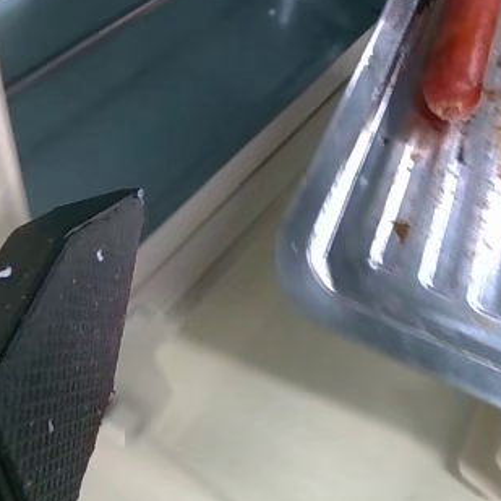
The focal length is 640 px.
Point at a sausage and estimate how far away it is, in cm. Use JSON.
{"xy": [456, 65], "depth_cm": 19.0}
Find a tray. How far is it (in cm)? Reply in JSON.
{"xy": [433, 244], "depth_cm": 16.7}
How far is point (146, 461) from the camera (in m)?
0.202
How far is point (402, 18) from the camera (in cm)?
20.6
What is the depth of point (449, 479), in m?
0.216
